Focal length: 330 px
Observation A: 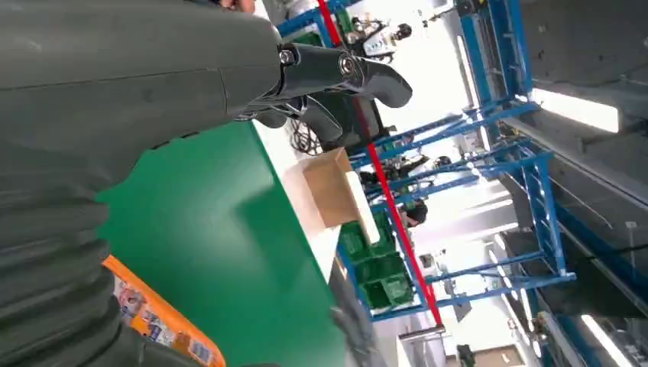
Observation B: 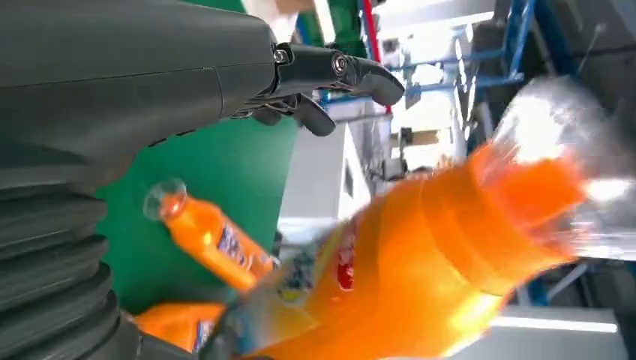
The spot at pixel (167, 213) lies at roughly 47 cm from the camera.
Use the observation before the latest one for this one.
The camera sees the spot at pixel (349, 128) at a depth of 203 cm.
